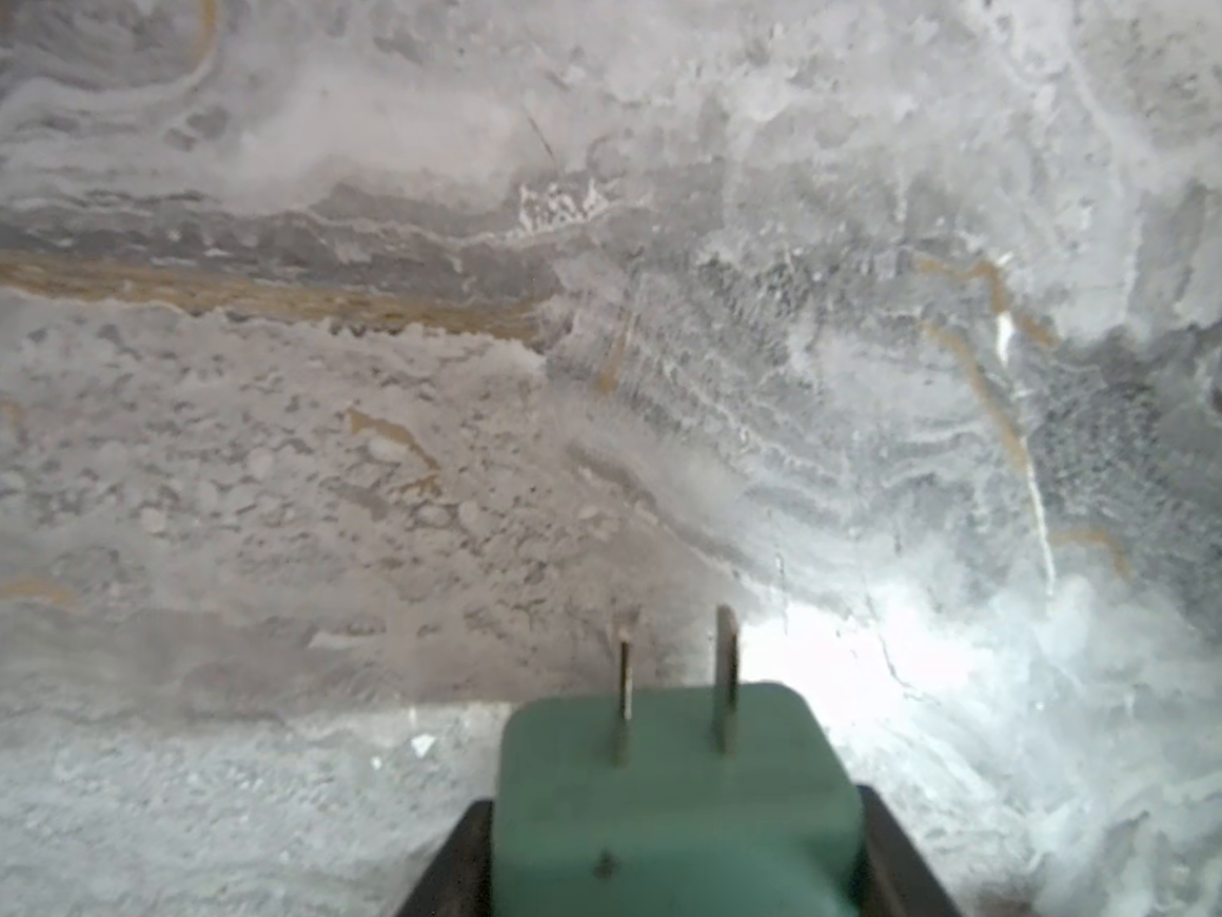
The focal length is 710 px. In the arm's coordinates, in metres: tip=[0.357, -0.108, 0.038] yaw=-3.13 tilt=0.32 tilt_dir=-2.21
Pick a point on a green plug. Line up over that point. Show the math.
Green plug: at (678, 824)
Spot straight below the gripper: (673, 817)
Gap right in the image ≈ -0.003 m
Gap up in the image ≈ 0.015 m
Image right, in the arm's axes = (cos(yaw), sin(yaw)) = (cos(-3.13), sin(-3.13)) = (-1.000, -0.012)
Image up, in the arm's axes = (-sin(yaw), cos(yaw)) = (0.012, -1.000)
Move = gap right × image right + gap up × image up = -0.003 × (-1.000, -0.012) + 0.015 × (0.012, -1.000) = (0.003, -0.015) m
Target = tip + move = (0.357, -0.108) + (0.003, -0.015) = (0.360, -0.123) m
Distance to move = √(0.003² + (-0.015)²) = 0.015 m
Lined up already (within 0.02 m)? 0.015 < 0.02, so yes
